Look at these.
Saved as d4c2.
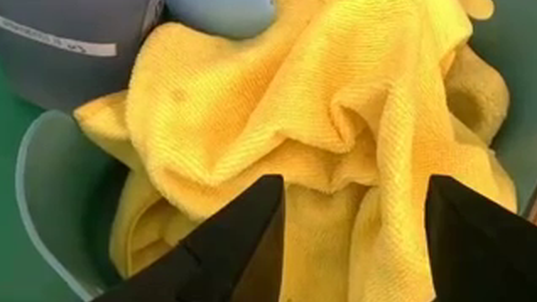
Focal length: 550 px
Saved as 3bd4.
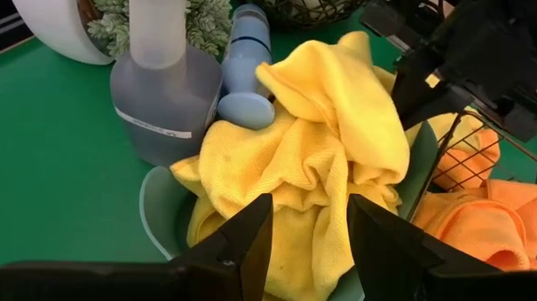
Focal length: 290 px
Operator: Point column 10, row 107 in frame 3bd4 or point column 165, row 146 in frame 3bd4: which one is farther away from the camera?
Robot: Point column 10, row 107 in frame 3bd4.
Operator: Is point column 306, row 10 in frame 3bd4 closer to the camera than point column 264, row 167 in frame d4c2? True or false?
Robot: False.
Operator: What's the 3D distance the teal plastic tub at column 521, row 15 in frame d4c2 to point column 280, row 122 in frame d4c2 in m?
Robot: 0.183 meters.
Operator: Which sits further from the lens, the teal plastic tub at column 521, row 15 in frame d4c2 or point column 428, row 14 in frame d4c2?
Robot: The teal plastic tub at column 521, row 15 in frame d4c2.
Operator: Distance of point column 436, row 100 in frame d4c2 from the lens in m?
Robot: 0.243 meters.
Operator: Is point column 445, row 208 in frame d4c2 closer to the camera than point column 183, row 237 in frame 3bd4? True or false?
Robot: True.
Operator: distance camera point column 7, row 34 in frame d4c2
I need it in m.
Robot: 0.257 meters.
